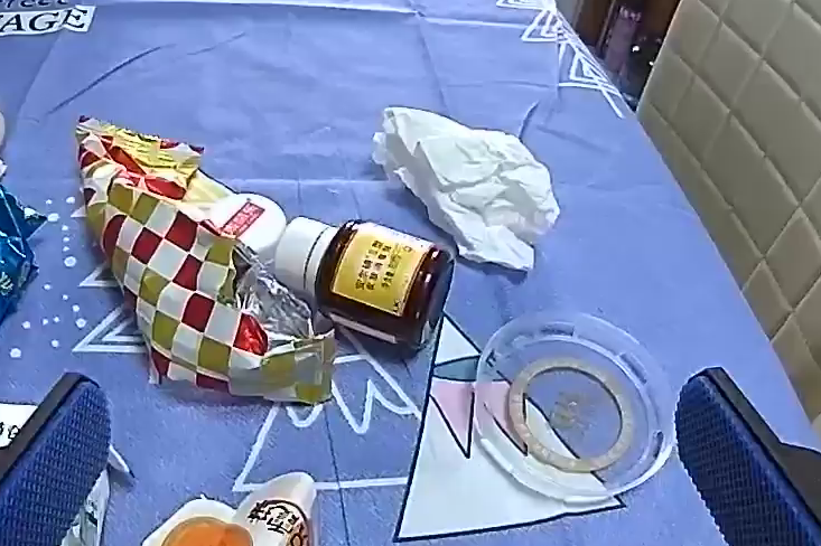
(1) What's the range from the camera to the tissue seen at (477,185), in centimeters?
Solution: 34.0cm
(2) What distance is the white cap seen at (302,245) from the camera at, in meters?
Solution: 0.288m
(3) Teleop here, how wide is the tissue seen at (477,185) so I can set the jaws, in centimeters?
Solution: 5.8cm
